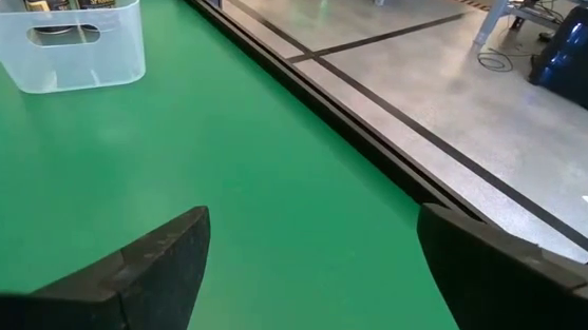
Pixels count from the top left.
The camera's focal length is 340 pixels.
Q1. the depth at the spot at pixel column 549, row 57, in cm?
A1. 215 centimetres

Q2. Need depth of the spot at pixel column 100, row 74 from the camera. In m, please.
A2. 0.34 metres

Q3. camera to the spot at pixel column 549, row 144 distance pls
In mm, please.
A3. 1782 millimetres

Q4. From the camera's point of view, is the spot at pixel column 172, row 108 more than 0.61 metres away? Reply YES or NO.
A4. NO

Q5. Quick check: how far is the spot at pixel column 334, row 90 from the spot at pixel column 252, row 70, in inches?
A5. 61 inches

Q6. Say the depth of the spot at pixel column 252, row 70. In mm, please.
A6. 409 millimetres

